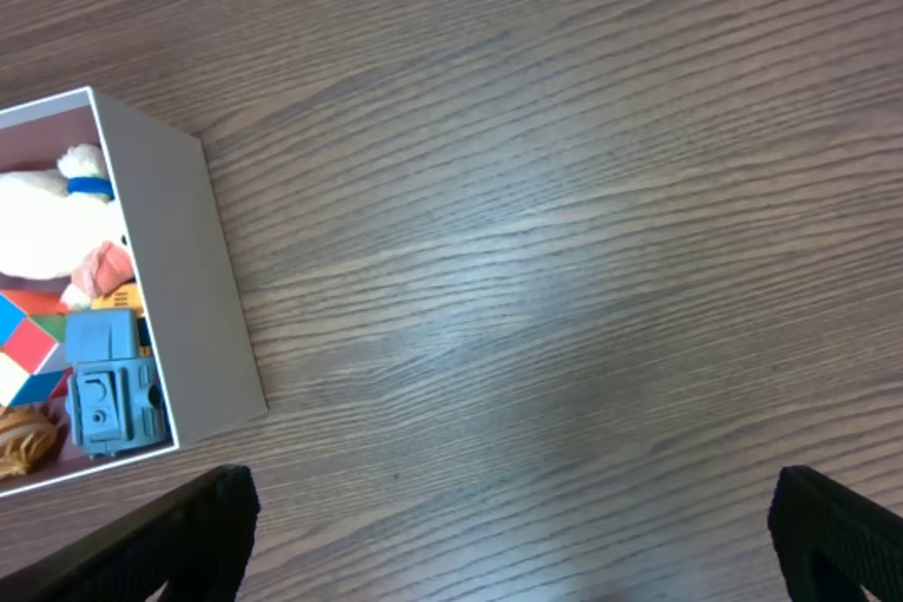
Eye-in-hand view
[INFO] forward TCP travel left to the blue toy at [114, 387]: 173 millimeters
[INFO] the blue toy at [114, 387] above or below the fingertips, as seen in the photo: Above
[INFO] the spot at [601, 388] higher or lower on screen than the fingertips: Higher
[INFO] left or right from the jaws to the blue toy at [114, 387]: Left
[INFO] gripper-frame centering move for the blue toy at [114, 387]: 214 millimeters to the left / 94 millimeters down
